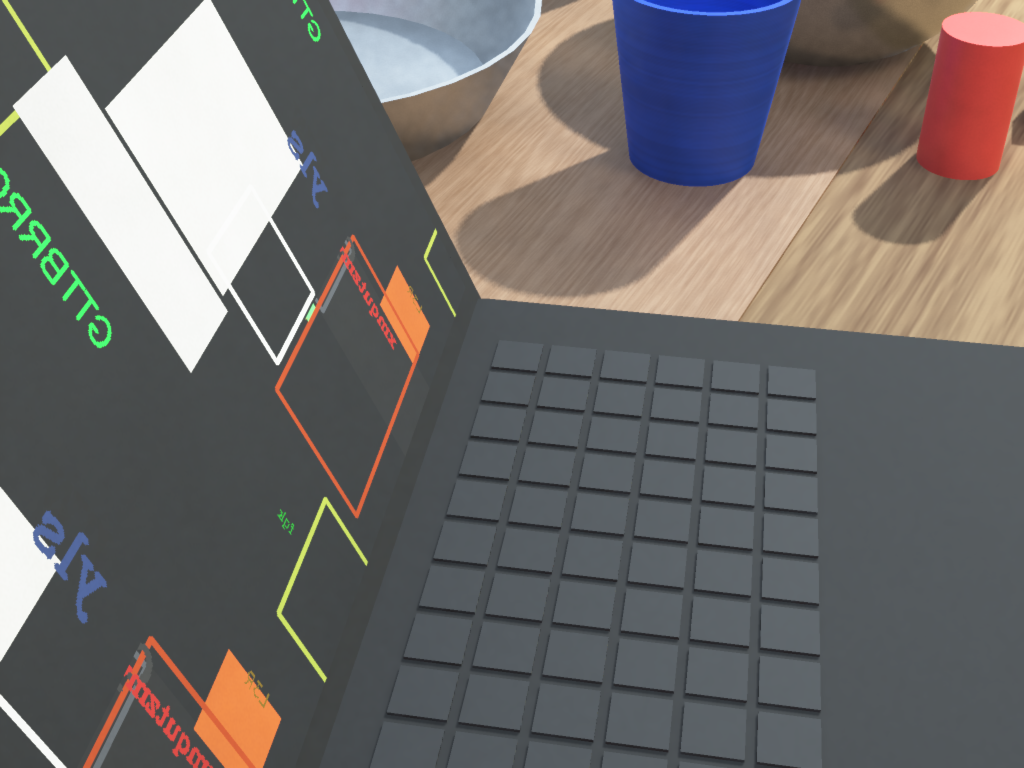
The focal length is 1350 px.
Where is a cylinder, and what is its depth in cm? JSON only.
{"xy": [971, 95], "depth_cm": 57.9}
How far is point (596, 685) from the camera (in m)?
0.36
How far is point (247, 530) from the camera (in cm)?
33.2
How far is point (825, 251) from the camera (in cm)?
55.5
